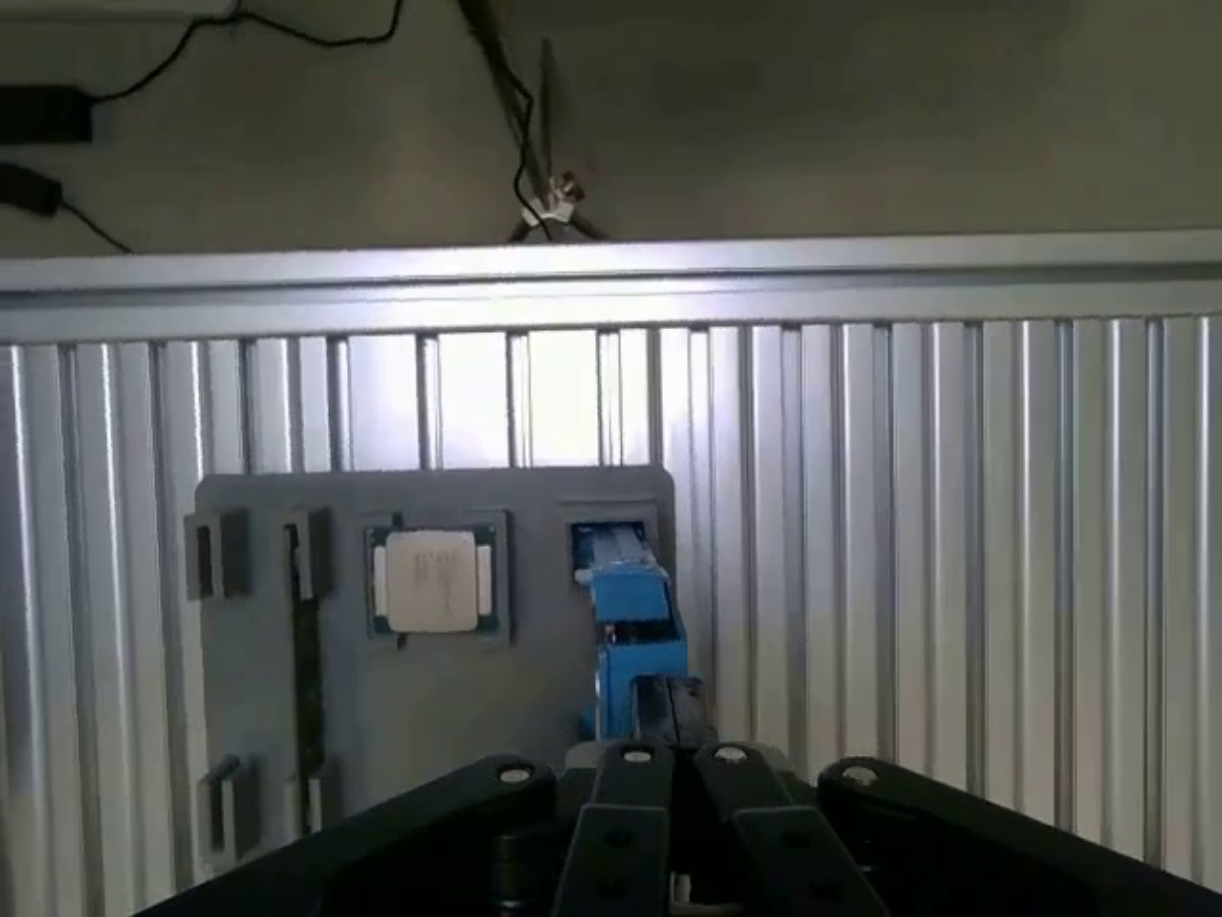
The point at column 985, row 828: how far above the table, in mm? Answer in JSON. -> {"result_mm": 240}
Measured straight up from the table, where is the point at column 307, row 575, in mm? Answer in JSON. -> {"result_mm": 27}
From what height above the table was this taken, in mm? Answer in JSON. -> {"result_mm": 327}
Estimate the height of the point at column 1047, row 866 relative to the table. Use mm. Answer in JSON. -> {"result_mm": 247}
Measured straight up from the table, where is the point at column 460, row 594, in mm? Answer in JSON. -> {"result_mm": 20}
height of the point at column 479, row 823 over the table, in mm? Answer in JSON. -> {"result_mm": 235}
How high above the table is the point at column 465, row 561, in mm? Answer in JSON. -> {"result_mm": 20}
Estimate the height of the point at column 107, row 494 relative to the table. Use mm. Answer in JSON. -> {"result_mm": 0}
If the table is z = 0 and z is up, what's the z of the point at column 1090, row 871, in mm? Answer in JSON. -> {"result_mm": 249}
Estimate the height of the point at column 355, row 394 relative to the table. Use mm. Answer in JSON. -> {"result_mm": 0}
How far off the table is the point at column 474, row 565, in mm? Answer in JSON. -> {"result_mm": 20}
